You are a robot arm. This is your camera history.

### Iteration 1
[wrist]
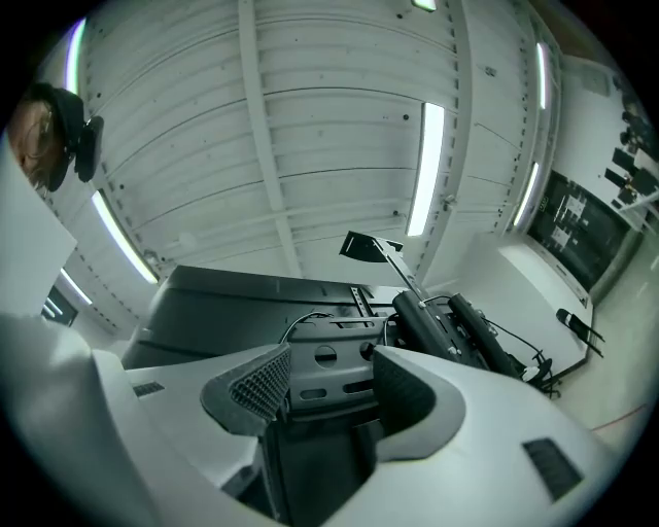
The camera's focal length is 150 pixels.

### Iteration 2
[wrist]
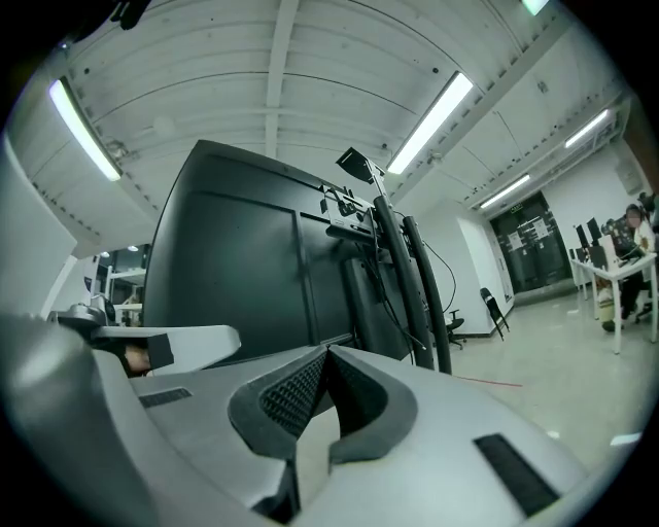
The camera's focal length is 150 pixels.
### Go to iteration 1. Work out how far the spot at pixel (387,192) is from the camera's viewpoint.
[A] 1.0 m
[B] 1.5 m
B

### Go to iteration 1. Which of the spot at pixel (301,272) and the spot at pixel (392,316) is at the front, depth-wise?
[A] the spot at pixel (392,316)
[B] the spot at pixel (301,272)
A

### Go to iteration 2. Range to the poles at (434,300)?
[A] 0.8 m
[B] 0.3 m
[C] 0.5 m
C

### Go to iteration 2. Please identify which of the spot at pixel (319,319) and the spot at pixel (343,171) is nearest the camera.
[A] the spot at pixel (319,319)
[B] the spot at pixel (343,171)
A

